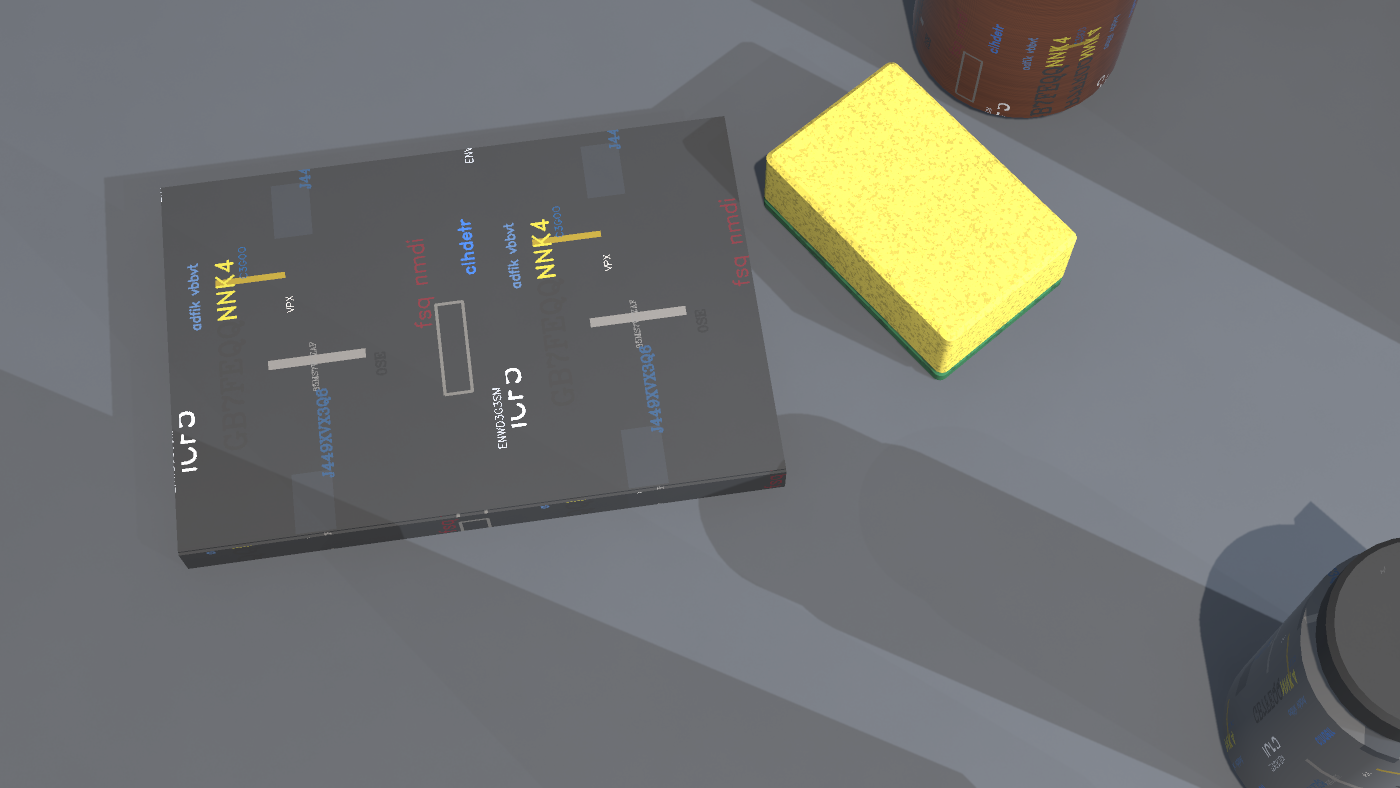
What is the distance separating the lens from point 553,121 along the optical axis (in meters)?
0.825

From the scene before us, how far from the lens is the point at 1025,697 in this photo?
730 mm

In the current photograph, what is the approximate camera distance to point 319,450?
2.463 feet

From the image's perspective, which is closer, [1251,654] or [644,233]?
[1251,654]

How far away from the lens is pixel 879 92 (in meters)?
0.785

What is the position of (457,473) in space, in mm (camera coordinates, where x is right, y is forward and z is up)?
(-89, 747, -29)

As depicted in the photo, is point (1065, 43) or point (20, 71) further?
point (20, 71)

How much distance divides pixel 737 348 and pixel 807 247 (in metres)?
0.058

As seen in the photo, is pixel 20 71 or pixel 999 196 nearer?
pixel 999 196

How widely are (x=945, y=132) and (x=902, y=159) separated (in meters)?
0.021

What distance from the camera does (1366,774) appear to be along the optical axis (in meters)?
0.635

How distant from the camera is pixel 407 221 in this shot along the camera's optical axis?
0.788m

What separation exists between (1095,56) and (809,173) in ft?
0.403

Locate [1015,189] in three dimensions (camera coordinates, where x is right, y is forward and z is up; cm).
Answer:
(11.9, 76.8, 7.7)

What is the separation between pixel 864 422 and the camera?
77.2 centimetres

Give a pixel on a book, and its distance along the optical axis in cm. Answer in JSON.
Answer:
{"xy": [462, 342], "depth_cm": 76.8}

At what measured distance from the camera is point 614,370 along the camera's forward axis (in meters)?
0.763

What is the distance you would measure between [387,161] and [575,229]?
0.080m
